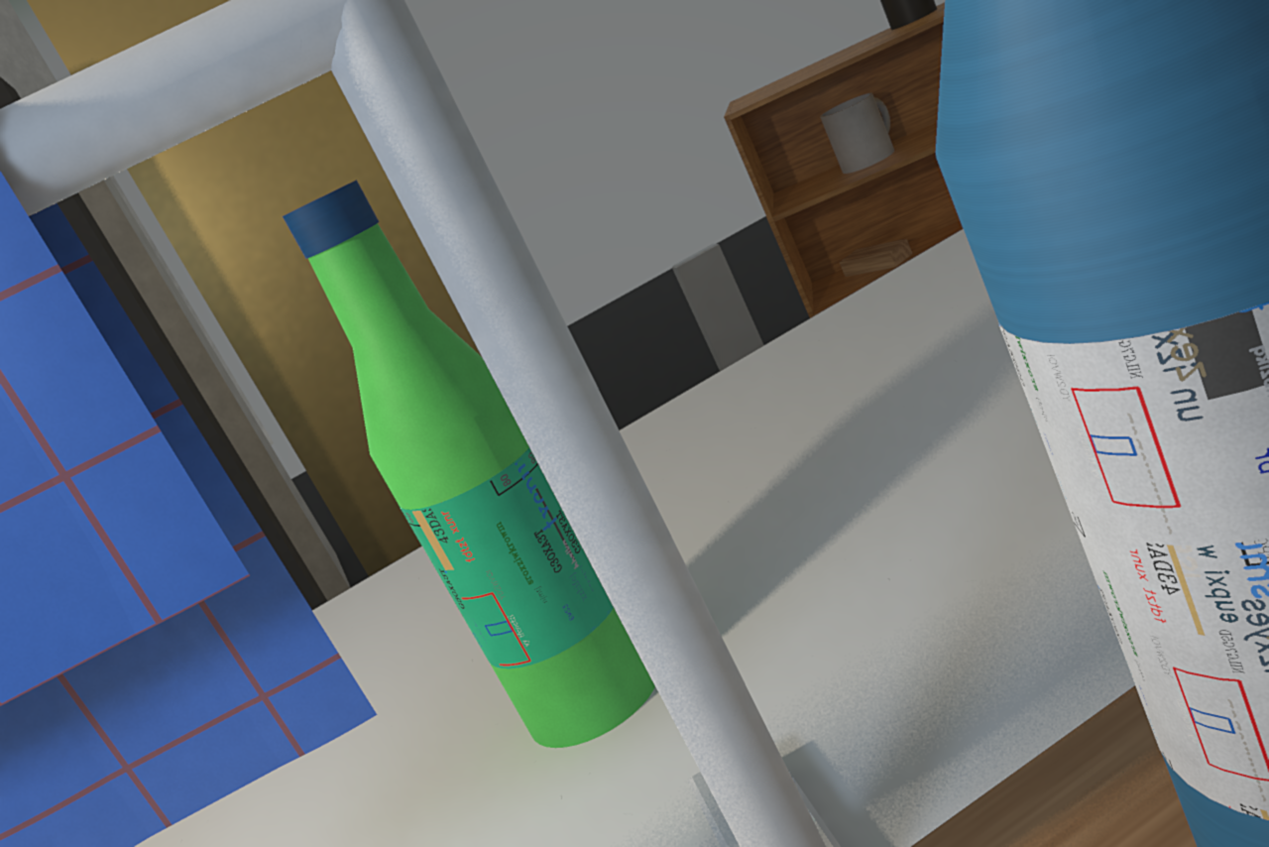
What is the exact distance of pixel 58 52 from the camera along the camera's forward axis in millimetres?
1556

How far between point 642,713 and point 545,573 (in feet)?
0.235

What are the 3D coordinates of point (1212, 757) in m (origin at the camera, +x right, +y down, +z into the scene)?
(0.119, 0.068, 0.239)

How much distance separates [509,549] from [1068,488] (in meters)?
0.244

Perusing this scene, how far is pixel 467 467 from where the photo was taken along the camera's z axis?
1.405ft

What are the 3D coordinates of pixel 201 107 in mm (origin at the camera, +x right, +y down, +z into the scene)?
(-87, -63, 233)

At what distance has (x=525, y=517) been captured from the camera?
0.439 metres

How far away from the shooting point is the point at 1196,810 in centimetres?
25.8

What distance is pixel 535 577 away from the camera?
17.45 inches

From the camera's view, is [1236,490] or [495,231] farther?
[495,231]

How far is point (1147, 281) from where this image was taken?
194 mm

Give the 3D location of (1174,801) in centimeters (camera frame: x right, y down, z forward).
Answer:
(14.1, 9.9, 30.4)

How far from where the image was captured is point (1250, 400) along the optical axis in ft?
0.645

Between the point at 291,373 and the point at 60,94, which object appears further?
the point at 291,373

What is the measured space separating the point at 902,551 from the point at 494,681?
0.200 metres

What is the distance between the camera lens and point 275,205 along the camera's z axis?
167.6 centimetres

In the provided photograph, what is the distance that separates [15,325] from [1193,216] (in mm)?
216

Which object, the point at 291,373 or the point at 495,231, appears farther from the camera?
the point at 291,373

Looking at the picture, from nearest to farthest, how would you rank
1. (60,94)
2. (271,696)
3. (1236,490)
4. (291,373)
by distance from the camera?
1. (1236,490)
2. (60,94)
3. (271,696)
4. (291,373)

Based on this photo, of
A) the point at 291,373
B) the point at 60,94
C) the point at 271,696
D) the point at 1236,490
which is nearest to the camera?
the point at 1236,490

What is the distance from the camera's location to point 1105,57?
0.185 m

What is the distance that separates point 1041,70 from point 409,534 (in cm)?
168.7
